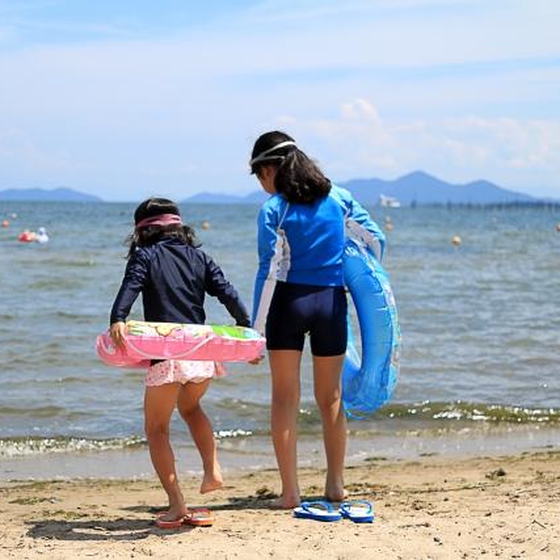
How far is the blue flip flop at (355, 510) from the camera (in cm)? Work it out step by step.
Edge pixels: (340, 511), (374, 511)
True size ~ 17.1 cm
Apparent size = 374 - 340 = 34 px
Focal length ~ 1070 px
Depth = focal length * true size / apparent size = 1070 * 17.1 / 34 = 538.1 cm
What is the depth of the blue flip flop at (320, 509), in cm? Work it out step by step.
Edge pixels: (293, 509), (342, 516)
True size ~ 24.7 cm
Apparent size = sqrt((342 - 293)**2 + (516 - 509)**2) = 49 px
Depth = focal length * true size / apparent size = 1070 * 24.7 / 49 = 539.4 cm
